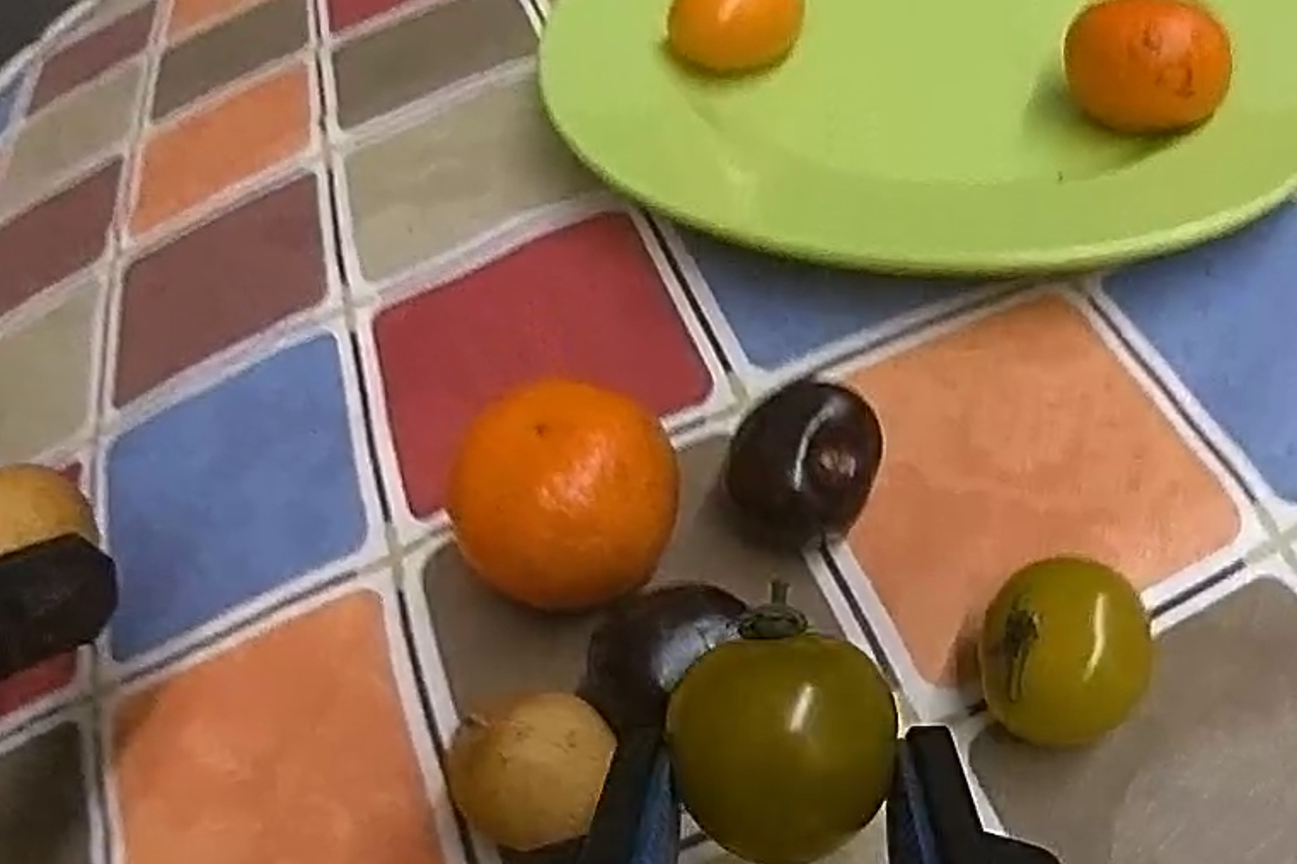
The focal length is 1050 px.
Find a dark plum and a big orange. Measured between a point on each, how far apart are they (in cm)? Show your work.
Dark plum: pixel (803, 457), depth ~ 17.5 cm
Big orange: pixel (564, 491), depth ~ 16.4 cm
Difference across the image ~ 3.8 cm
Depth difference = 17.5 - 16.4 = 1.1 cm
Straight-line distance = sqrt(difference across the image**2 + depth difference**2) = sqrt(3.8**2 + 1.1**2) = 4.0 cm
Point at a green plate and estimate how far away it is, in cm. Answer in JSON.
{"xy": [939, 155], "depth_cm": 24.1}
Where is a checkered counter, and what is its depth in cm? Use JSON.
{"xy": [1280, 360], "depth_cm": 20.2}
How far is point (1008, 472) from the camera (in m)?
0.193
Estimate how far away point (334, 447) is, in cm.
21.4
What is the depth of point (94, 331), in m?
0.252
